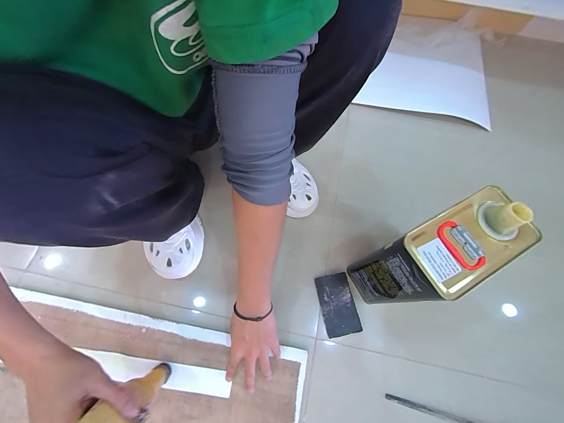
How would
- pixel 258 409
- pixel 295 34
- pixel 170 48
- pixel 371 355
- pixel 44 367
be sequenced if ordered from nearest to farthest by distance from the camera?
pixel 295 34 → pixel 170 48 → pixel 44 367 → pixel 258 409 → pixel 371 355

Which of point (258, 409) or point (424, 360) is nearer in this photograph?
point (258, 409)

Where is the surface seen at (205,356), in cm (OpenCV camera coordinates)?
(-13.7, 26.2, 44.8)

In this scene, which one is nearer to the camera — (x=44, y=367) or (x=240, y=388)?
(x=44, y=367)

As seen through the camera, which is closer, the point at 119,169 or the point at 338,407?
the point at 119,169

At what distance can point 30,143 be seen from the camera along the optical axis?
0.144 metres

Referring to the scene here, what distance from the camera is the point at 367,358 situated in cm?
46.3

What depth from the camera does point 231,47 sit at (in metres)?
0.165

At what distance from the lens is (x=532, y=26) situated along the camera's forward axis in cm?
77.5

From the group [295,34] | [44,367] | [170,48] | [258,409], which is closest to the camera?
[295,34]

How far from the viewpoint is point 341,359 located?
46.4 centimetres

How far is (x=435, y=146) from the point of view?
2.363 feet

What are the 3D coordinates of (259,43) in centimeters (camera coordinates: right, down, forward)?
(-1.4, -10.8, 16.0)

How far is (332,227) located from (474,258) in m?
0.280

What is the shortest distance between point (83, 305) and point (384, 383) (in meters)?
0.579

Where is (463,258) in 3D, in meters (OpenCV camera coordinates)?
(0.215, 0.056, 0.294)

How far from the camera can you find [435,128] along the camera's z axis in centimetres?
70.8

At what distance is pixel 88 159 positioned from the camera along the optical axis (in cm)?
17.2

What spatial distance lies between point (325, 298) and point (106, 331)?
416mm

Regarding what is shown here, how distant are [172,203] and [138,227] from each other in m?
0.075

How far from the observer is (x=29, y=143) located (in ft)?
0.473

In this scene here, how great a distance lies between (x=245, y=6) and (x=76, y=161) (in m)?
0.146

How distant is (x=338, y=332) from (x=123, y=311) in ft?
1.340
